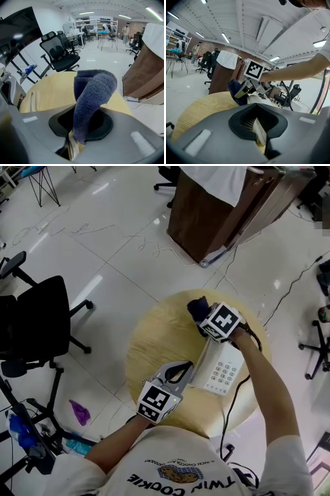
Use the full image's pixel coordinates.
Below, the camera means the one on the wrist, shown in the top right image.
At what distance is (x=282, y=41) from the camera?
4.776 ft

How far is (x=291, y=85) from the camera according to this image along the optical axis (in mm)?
2043

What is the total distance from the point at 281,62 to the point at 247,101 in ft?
13.563

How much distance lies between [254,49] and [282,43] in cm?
228.9

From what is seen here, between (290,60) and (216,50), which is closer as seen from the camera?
(216,50)

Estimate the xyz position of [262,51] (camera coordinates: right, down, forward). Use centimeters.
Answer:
(103.4, -233.7, 319.8)

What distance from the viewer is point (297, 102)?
113.6 cm

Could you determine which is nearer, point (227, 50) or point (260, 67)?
point (260, 67)

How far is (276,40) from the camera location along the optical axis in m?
1.456

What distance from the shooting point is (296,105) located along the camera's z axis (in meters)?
1.010

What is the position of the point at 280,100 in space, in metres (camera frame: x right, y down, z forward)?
(0.918, 0.552, 1.133)

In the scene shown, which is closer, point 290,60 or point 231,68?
point 231,68

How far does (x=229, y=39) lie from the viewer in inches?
112.07

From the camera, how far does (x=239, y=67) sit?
92.2cm

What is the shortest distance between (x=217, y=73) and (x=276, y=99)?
1.583m

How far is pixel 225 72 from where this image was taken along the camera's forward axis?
0.732 meters

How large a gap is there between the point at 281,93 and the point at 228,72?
1797 millimetres
